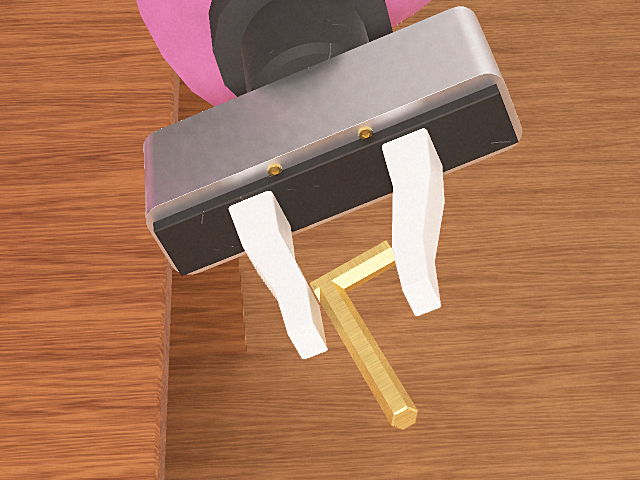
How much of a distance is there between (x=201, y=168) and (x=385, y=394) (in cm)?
13.4

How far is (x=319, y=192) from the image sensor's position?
0.480 metres

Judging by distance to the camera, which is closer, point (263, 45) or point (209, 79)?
point (263, 45)

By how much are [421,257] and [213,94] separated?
0.217 meters

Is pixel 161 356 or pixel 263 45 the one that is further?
pixel 161 356

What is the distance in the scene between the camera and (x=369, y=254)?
44.0 cm

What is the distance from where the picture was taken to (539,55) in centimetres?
202.3

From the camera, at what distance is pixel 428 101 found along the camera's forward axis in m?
0.470

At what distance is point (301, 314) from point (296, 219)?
0.217 feet

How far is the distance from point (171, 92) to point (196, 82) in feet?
0.774

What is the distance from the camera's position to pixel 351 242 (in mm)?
1757

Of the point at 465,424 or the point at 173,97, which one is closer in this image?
the point at 173,97

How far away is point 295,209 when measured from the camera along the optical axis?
1.586 feet

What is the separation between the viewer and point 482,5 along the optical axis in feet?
6.935

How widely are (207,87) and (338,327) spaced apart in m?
0.221

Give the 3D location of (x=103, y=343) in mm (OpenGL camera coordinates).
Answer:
(-111, -53, -708)

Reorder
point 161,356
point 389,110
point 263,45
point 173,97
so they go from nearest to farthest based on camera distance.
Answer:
point 389,110, point 263,45, point 161,356, point 173,97

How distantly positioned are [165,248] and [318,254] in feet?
4.124

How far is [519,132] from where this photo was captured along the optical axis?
482mm

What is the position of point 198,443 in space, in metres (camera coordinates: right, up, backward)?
(-0.135, -0.227, -1.538)

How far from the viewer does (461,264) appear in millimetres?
1726

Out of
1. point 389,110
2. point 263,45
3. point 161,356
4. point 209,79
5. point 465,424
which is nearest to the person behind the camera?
point 389,110

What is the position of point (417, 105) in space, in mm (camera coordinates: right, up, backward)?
(33, 46, -470)
